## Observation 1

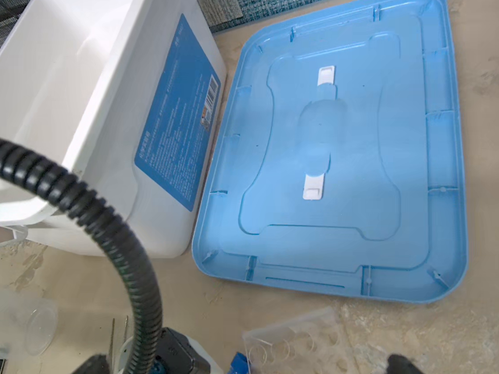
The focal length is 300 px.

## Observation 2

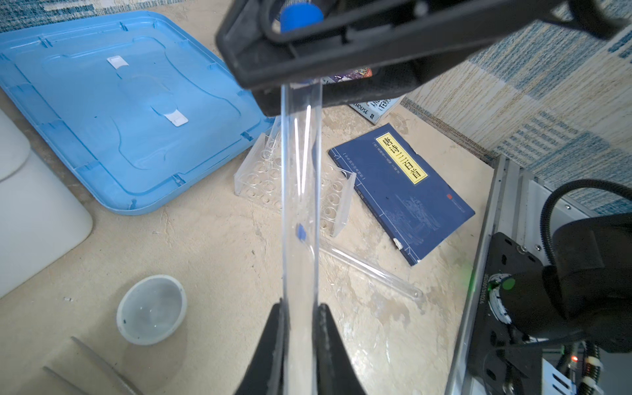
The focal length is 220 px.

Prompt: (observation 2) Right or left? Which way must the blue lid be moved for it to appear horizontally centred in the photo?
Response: right

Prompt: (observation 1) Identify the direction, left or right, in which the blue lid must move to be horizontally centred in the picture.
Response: left

